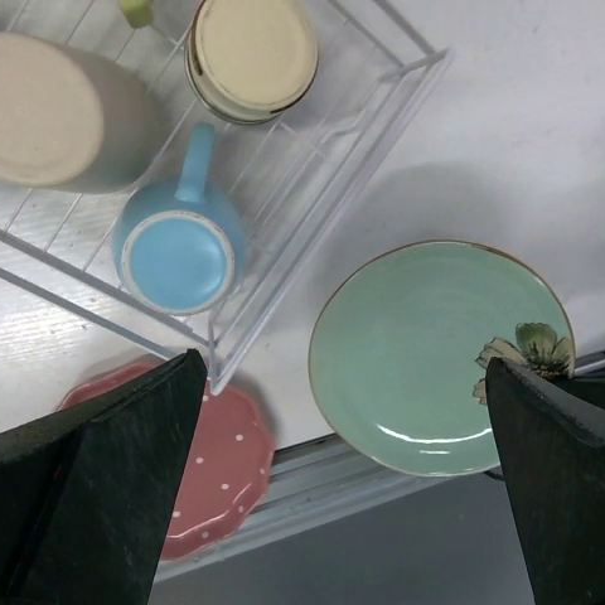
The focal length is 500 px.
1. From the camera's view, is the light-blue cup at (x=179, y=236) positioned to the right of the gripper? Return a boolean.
False
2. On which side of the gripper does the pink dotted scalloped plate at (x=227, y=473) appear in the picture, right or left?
Left
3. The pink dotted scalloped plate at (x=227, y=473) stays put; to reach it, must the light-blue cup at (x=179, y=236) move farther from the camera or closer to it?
Farther
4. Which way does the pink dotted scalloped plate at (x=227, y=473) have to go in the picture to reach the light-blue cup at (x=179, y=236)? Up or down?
Up
